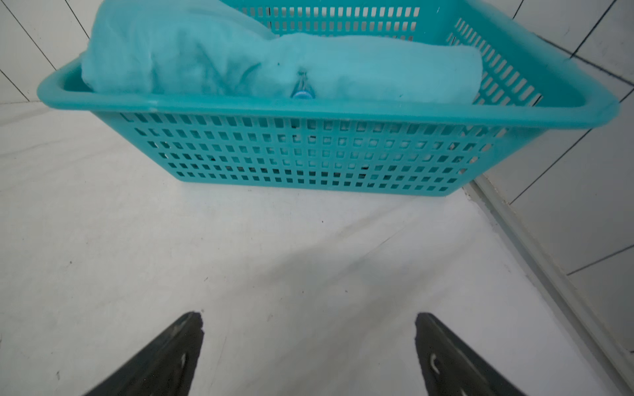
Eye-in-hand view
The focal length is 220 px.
distance left right from fingers to the pants at (274, 62)? No need to be exact.
The TCP must translate sideways to align with the pants at (274, 62), by 1 inch to the left.

Does the TCP fall short of the basket at (308, 154) after 2 inches along its heading? (yes/no)
yes

Robot self-check: advance 5 inches in gripper direction; still short of the pants at (274, 62)? (yes/no)
no

